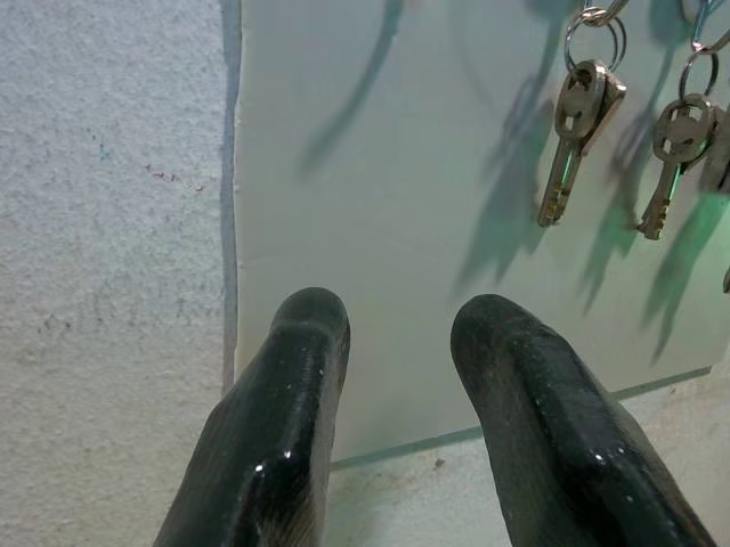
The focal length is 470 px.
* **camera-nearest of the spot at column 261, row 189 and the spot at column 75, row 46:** spot at column 75, row 46
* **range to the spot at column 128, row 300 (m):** 0.129
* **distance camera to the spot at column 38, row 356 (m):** 0.124
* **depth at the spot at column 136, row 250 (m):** 0.126
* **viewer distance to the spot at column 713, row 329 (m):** 0.279
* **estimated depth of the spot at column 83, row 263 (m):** 0.121
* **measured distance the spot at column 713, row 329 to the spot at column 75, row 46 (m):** 0.338
